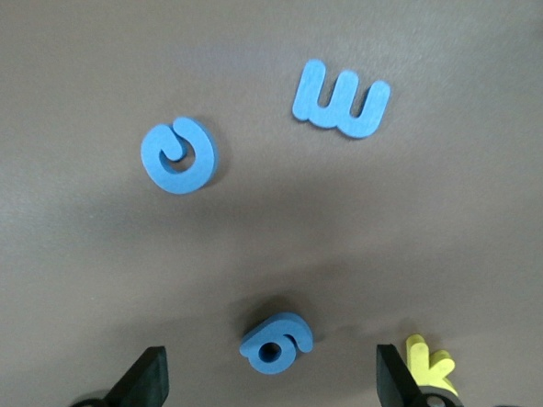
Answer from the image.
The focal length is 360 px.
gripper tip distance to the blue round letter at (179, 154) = 97 mm
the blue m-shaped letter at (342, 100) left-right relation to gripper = Right
